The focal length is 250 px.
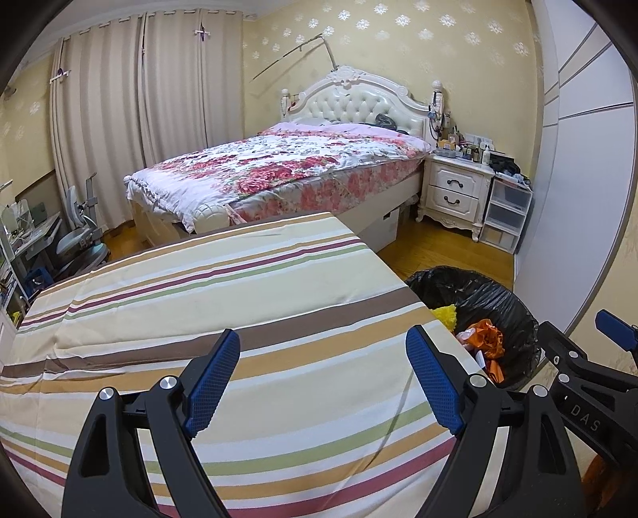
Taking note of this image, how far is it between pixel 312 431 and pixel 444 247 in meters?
1.652

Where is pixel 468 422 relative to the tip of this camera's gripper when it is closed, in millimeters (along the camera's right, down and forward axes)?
(43, 11, -79)

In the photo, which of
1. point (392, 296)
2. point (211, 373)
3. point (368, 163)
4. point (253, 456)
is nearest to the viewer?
point (211, 373)

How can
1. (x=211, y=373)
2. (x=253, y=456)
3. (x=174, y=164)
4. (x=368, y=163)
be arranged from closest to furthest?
(x=211, y=373), (x=253, y=456), (x=368, y=163), (x=174, y=164)

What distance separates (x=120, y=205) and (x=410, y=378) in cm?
299.7

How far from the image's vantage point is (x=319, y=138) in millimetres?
1637

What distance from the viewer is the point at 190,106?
2086 mm

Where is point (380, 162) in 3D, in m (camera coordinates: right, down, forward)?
(0.293, -0.526, 1.124)

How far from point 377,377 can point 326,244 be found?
0.228 meters

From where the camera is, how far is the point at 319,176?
0.843m

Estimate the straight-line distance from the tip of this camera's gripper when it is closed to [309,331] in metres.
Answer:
0.115

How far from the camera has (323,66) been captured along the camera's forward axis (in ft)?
6.575

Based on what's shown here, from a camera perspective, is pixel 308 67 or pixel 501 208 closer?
pixel 501 208

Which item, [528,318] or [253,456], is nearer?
[253,456]

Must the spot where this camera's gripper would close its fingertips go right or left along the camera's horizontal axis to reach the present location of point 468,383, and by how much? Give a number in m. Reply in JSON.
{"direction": "right", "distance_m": 0.050}

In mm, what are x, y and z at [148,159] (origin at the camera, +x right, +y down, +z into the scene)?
(-1900, -1177, 1980)

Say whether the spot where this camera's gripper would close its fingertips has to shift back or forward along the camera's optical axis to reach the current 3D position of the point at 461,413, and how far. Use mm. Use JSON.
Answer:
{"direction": "back", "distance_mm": 72}

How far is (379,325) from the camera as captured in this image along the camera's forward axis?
24.2 centimetres

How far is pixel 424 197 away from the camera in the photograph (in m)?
1.709

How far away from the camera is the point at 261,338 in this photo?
0.768 feet

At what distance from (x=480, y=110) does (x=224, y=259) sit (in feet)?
7.255

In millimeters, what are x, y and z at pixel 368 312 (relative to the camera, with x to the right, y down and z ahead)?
(50, 48, 258)

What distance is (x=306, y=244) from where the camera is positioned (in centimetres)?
37.7

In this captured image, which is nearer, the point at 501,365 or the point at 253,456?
the point at 253,456

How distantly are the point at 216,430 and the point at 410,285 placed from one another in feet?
1.193

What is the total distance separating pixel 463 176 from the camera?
1.435 meters

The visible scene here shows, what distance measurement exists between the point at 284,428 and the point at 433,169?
184.1cm
